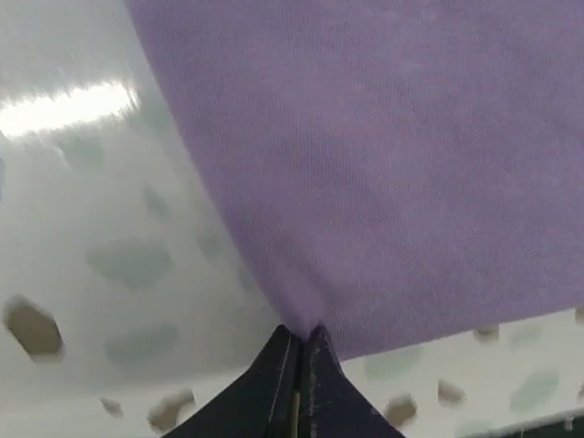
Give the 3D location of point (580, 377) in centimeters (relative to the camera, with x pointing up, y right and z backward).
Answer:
(-5.6, 10.2, -17.7)

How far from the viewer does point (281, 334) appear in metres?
0.13

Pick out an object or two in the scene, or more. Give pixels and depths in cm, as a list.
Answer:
- cloth (433, 123): 12.6 cm

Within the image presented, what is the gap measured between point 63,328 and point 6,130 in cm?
5.4

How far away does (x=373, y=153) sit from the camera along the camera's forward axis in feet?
0.42

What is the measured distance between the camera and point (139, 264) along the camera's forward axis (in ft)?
0.45

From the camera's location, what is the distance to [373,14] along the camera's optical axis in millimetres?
113

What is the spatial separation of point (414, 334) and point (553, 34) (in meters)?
0.09

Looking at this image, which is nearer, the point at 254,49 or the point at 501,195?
the point at 254,49

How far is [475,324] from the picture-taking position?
0.16 metres

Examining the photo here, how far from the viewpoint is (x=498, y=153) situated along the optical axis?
13.0cm

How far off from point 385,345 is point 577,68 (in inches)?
3.52

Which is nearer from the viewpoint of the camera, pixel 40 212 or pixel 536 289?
pixel 40 212

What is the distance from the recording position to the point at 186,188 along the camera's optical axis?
5.02 inches

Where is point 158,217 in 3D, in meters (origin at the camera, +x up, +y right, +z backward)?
(0.000, -0.032, -0.130)

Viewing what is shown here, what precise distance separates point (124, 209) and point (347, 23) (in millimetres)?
66

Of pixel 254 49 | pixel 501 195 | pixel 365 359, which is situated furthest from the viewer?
pixel 365 359

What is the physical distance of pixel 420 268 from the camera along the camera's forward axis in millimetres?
143
